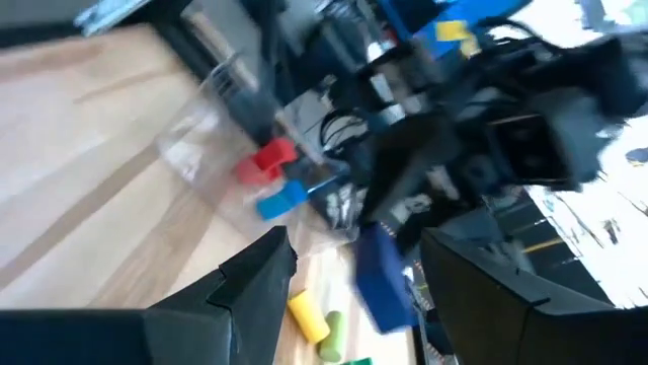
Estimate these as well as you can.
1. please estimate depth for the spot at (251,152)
519 millimeters
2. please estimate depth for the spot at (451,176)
221 millimeters
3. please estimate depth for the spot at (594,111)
197 millimeters
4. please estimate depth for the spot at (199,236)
353 millimeters
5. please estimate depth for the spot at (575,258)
3560 millimeters
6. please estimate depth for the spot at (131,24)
430 millimeters
